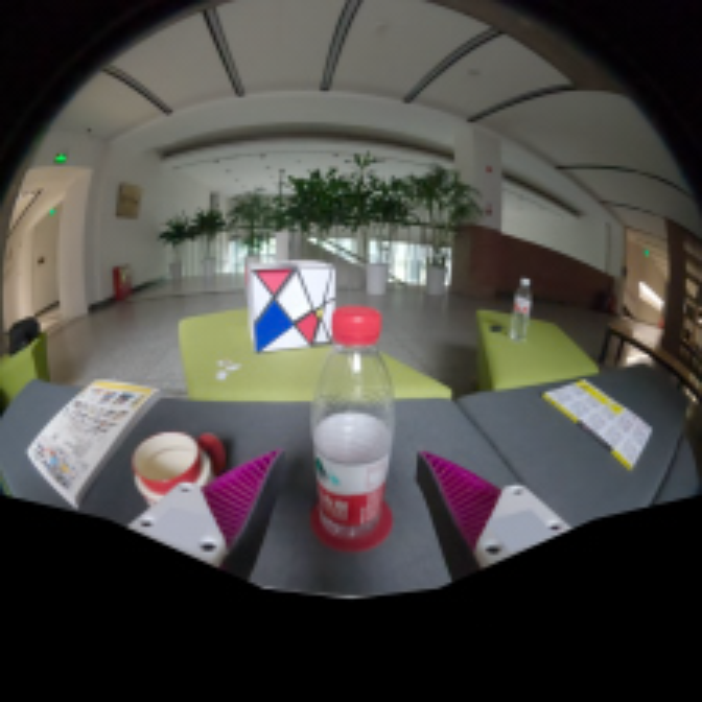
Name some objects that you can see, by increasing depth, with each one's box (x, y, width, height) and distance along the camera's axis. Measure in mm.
plastic water bottle: [310, 307, 85, 235]; 175 mm
white and red cup: [132, 432, 94, 73]; 209 mm
red coaster: [310, 501, 82, 51]; 253 mm
green ottoman: [179, 310, 272, 91]; 610 mm
colorful geometric box: [248, 260, 87, 91]; 652 mm
green ottoman: [476, 310, 123, 82]; 760 mm
plastic water bottle: [511, 279, 22, 63]; 827 mm
green potted plant: [285, 169, 63, 75]; 2953 mm
green potted plant: [157, 213, 37, 69]; 4682 mm
green potted plant: [191, 210, 35, 69]; 4753 mm
green potted plant: [229, 191, 44, 79]; 5061 mm

